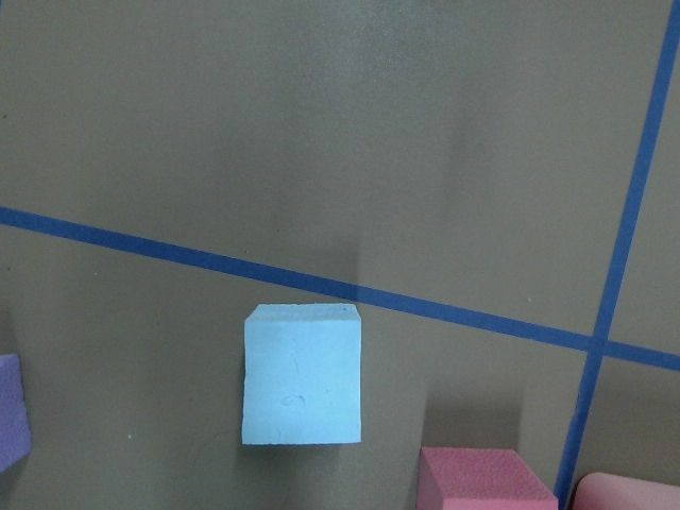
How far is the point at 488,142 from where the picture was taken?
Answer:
29.9 cm
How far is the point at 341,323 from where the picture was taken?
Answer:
24.3 cm
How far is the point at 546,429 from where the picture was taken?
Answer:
31.0 cm
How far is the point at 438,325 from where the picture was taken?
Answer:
30.4 cm
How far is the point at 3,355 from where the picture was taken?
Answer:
28.9 cm
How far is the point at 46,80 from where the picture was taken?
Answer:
28.4 cm
